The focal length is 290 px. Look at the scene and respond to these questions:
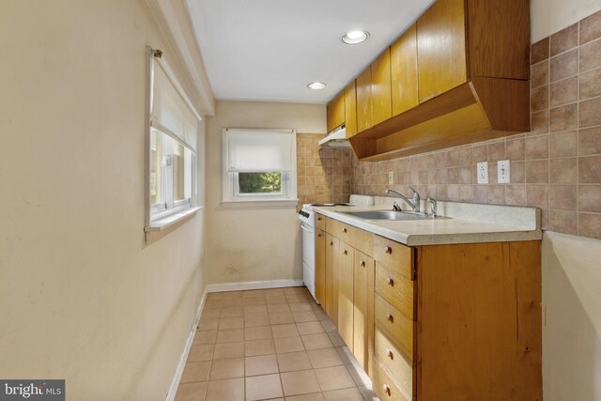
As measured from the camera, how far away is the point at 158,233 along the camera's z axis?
1.41 m

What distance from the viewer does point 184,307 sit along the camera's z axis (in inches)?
81.6

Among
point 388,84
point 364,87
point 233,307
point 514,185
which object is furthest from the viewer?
point 233,307

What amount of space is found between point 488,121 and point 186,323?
2.27m

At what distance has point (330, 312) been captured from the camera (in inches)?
98.2

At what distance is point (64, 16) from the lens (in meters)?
0.68

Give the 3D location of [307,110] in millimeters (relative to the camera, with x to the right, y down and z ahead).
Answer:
(86, -1105, 3613)

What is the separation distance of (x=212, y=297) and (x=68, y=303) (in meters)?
2.75

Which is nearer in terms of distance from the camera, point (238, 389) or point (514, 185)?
point (514, 185)

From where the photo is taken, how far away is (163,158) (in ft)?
6.68

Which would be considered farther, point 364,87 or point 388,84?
point 364,87

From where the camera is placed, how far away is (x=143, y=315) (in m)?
1.21

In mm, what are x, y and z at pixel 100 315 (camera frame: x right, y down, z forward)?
(-579, 331, 851)

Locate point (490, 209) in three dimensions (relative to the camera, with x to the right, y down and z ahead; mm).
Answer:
(1019, 50, 1579)

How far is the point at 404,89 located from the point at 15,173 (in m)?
1.92

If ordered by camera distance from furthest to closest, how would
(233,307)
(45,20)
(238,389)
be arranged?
1. (233,307)
2. (238,389)
3. (45,20)

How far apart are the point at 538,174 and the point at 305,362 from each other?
1768mm

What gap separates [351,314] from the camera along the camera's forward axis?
197 centimetres

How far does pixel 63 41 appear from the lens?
2.23 ft

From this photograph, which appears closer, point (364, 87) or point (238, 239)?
point (364, 87)

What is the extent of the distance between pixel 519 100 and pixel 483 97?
0.17 metres

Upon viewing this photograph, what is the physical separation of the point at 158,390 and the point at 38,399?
0.99 meters

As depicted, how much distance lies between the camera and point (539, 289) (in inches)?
52.7
